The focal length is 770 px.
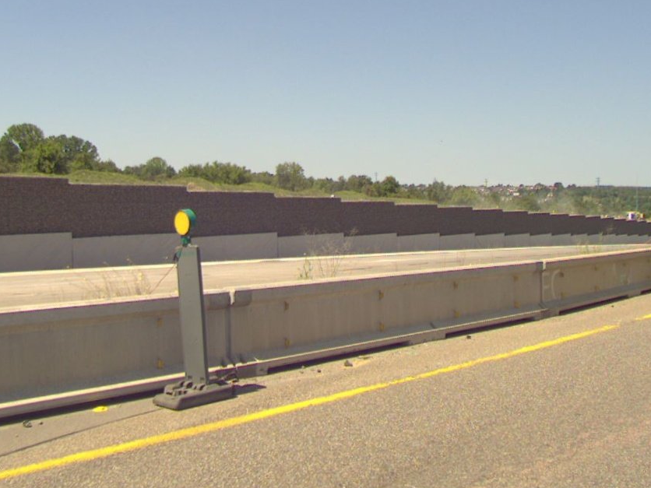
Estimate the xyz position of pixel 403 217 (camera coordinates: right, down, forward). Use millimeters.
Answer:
(7569, -2570, 77837)

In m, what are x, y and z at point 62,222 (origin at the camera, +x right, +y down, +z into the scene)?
(-14.80, -1.12, 42.11)

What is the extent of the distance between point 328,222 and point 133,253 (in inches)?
904

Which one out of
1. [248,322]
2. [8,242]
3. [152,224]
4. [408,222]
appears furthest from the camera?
[408,222]

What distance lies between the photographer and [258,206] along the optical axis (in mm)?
57551

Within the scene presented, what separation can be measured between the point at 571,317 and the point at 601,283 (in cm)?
221

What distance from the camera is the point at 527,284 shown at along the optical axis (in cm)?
1115

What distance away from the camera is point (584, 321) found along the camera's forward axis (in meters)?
10.9

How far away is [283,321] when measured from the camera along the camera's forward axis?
24.6 ft

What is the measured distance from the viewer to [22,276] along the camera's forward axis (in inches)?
1290

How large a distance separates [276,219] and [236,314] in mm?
52689

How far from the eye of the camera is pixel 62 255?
137 ft

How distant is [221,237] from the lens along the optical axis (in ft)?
176

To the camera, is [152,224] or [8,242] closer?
[8,242]

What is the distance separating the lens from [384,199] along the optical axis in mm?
74981

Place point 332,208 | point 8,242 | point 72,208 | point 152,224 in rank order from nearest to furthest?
point 8,242 → point 72,208 → point 152,224 → point 332,208

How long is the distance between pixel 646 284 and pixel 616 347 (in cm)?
677

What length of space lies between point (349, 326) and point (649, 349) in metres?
3.28

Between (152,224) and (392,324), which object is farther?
(152,224)

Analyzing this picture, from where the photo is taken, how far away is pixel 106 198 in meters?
44.7

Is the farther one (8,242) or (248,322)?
(8,242)

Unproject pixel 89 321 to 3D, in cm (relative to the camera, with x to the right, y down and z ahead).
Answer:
(-186, 59, 595)

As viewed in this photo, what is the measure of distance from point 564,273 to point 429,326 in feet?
12.3
